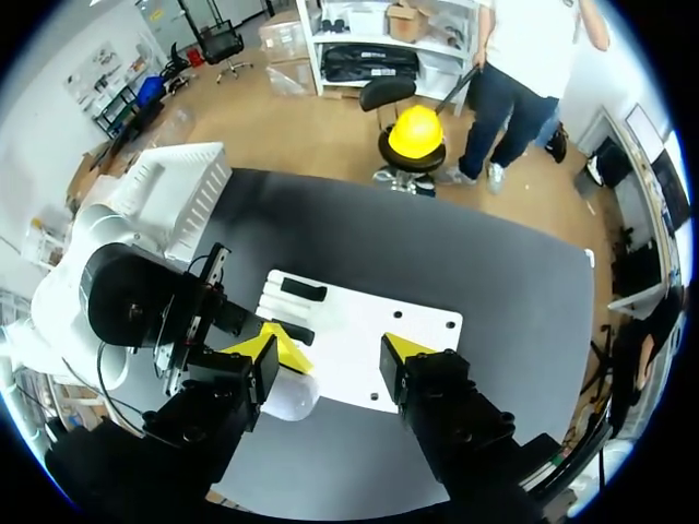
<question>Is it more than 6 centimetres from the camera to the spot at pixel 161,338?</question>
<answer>Yep.</answer>
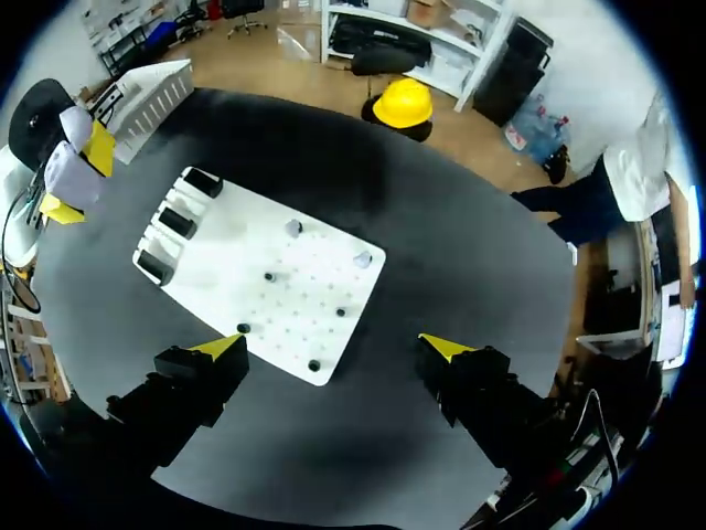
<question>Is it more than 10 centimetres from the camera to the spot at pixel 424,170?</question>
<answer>Yep.</answer>
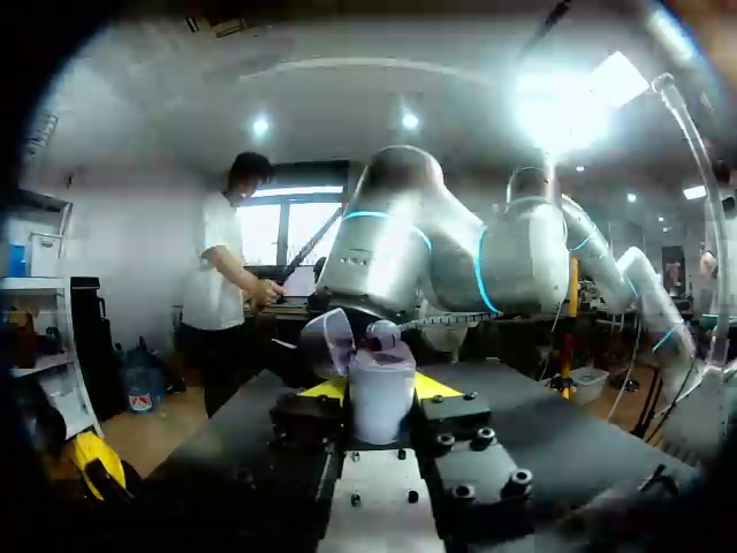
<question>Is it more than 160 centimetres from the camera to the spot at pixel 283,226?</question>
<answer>Yep.</answer>
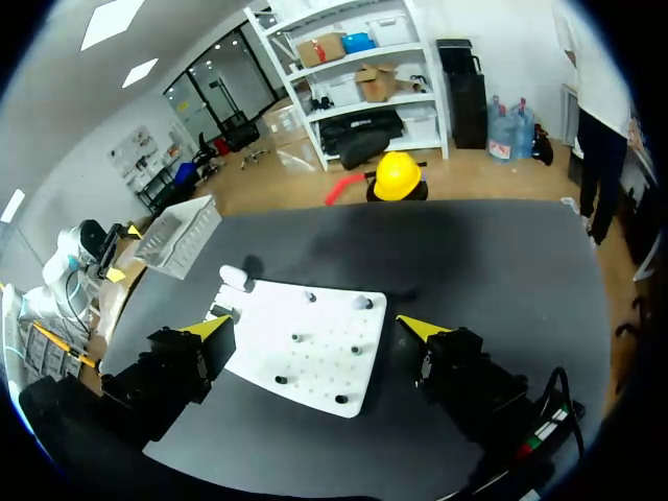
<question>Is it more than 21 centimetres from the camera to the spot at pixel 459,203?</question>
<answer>Yep.</answer>
